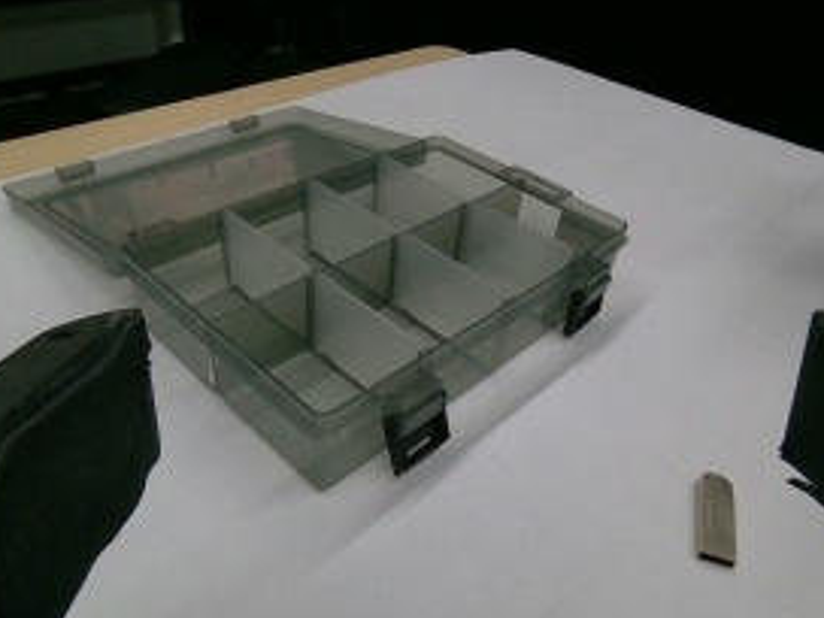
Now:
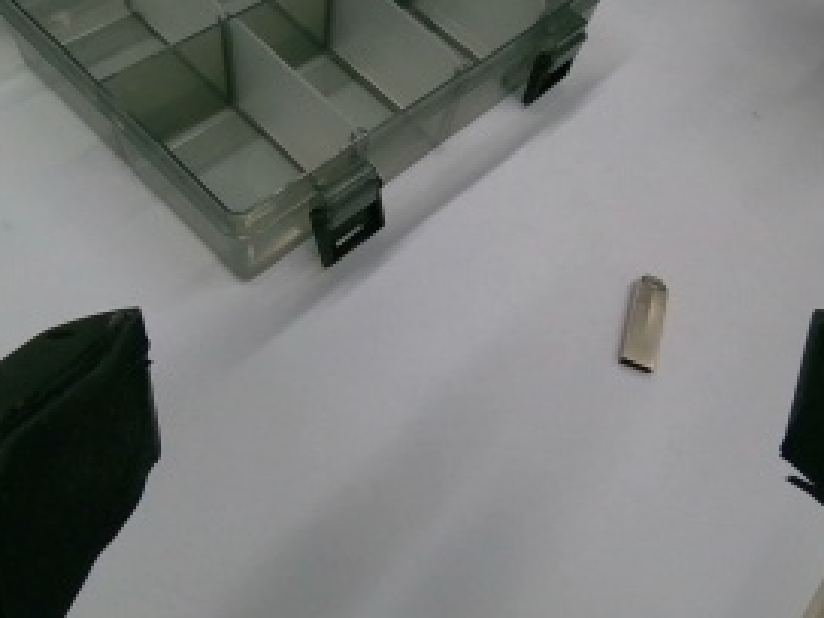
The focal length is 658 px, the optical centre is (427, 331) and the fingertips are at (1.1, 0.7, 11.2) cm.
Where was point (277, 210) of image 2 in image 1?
[356, 413]
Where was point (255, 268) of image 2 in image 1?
[331, 480]
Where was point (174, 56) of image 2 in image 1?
[264, 312]
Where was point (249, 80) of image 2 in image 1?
[327, 322]
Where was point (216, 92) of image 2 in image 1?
[297, 339]
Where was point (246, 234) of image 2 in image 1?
[331, 435]
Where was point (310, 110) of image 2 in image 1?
[382, 336]
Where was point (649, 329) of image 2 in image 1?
[721, 523]
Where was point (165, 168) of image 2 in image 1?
[260, 385]
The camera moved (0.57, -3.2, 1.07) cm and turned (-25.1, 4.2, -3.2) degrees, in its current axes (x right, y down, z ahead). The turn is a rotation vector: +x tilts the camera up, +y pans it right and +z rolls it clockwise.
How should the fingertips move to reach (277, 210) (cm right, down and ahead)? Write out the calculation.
Match in image 1: (356, 413)
Lens distortion: small
With the camera's turn undone = (356, 413) rotated by (25.1, -4.2, 3.2) degrees = (305, 111)
Shift in y = 111 - 210 = -99 px
Pixels from centre = 111 - 331 = -220 px
Depth = (focal length · move down - pixels from centre · move ahead) / shift = (658 · (-3.2) - (-220) · 1.07) / (-99) = (-2105.6 - (-235.4)) / (-99) = -1870.2 / (-99) = 18.9 cm
Right of the camera = (x - centre x) · depth / focal length = (277 - 427) · 18.9 / 658 = -4.3 cm
Down from the camera = (y - centre y) · depth / focal length = (210 - 331) · 18.9 / 658 = -3.5 cm
Offset = (right, down, depth) - fingertips = (-4.3, -3.5, 18.9) - (1.1, 0.7, 11.2) = (-5.4, -4.2, 7.7) cm
Between the fingers? no
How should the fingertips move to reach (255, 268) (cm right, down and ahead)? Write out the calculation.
Match in image 1: (331, 480)
Lens distortion: small
With the camera's turn undone = (331, 480) rotated by (25.1, -4.2, 3.2) degrees = (280, 180)
Shift in y = 180 - 268 = -88 px
Pixels from centre = 180 - 331 = -151 px
Depth = (focal length · move down - pixels from centre · move ahead) / shift = (658 · (-3.2) - (-151) · 1.07) / (-88) = (-2105.6 - (-161.57)) / (-88) = -1944.03 / (-88) = 22.1 cm
Right of the camera = (x - centre x) · depth / focal length = (255 - 427) · 22.1 / 658 = -5.8 cm
Down from the camera = (y - centre y) · depth / focal length = (268 - 331) · 22.1 / 658 = -2.1 cm
Offset = (right, down, depth) - fingertips = (-5.8, -2.1, 22.1) - (1.1, 0.7, 11.2) = (-6.9, -2.8, 10.9) cm
Between the fingers? no
